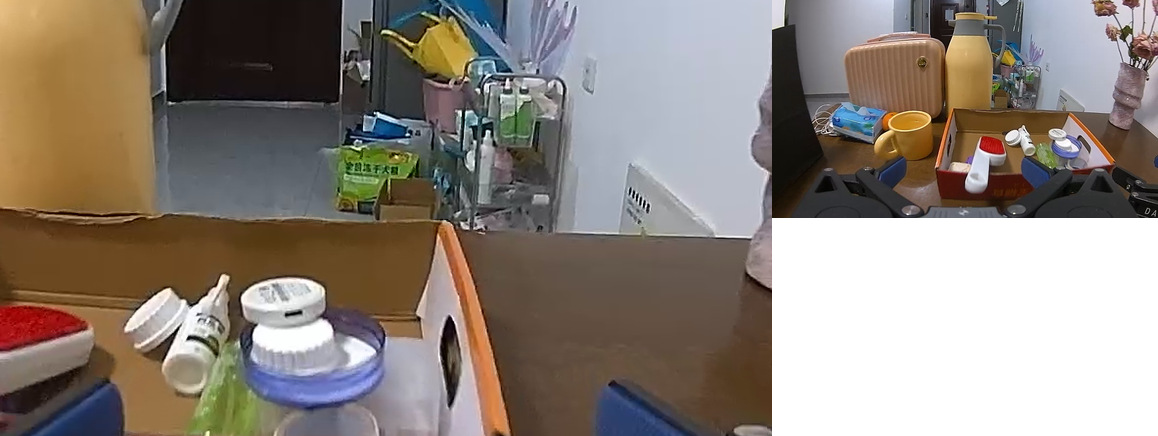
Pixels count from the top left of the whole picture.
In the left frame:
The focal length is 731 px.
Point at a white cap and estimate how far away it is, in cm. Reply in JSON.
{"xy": [156, 320], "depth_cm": 40.7}
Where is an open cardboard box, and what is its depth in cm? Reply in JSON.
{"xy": [474, 350], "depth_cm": 31.3}
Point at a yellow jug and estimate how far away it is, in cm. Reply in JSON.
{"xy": [63, 55], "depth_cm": 47.5}
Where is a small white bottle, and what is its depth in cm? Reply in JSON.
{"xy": [200, 340], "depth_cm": 38.7}
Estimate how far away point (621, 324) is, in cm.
48.0
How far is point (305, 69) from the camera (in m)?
4.751
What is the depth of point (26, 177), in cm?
49.7
